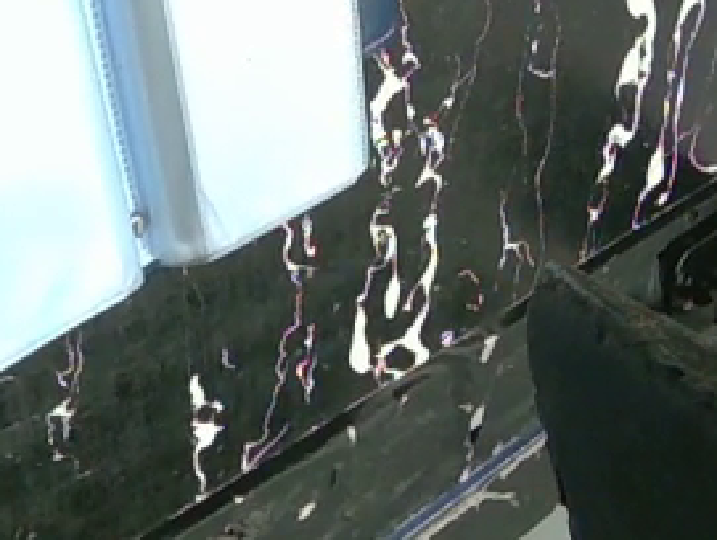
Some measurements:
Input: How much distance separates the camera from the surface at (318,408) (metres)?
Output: 0.34 metres
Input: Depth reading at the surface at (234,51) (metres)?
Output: 0.23 metres
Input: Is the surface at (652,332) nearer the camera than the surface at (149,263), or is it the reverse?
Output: The surface at (652,332)
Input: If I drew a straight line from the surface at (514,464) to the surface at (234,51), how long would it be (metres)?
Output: 0.27 metres
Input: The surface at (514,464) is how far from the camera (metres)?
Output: 0.45 metres
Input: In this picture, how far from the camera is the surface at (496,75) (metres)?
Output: 0.34 metres
